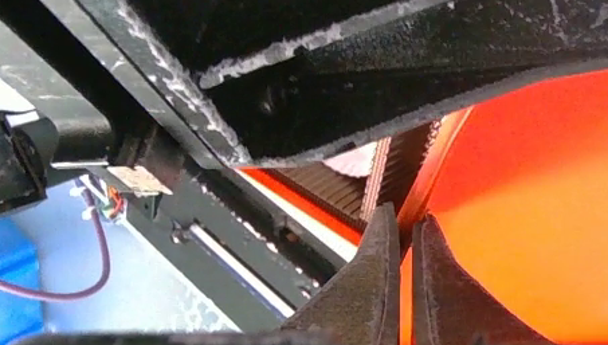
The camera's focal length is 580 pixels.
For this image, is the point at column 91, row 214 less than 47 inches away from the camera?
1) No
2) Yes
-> 2
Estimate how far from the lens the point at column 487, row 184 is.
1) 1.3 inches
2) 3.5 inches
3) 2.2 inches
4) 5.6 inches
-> 4
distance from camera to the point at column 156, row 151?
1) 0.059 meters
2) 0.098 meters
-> 2
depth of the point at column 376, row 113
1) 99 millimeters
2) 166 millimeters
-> 1
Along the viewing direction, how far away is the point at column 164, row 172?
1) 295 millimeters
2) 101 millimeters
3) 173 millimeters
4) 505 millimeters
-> 2
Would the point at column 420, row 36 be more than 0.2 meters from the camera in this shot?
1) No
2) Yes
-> 1
